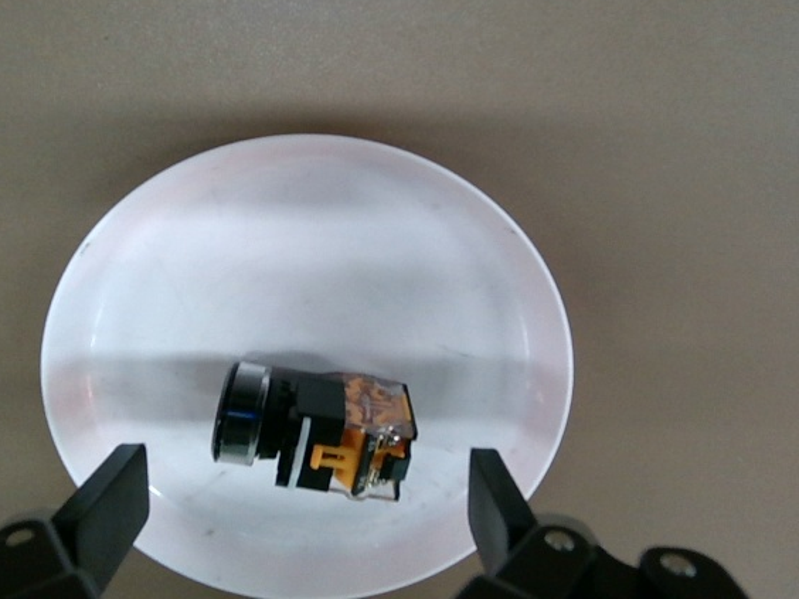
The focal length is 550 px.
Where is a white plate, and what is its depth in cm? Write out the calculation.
Location: (319, 252)
Edge pixels: (43, 373), (571, 359)
Apparent span = sqrt((571 - 43)^2 + (373 - 359)^2) = 528 px
Actual span ≈ 18.3 cm
Distance = focal length * actual span / apparent span = 550 * 18.3 / 528 = 19.1 cm
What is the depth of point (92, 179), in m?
0.189
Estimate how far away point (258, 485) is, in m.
0.221
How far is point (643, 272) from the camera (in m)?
0.207
